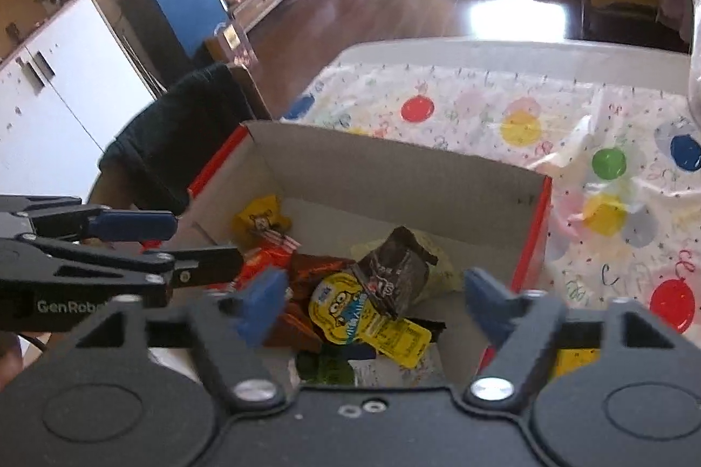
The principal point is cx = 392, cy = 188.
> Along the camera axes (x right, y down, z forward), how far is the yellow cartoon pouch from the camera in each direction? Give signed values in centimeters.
(-1.7, 9.2, 27.9)
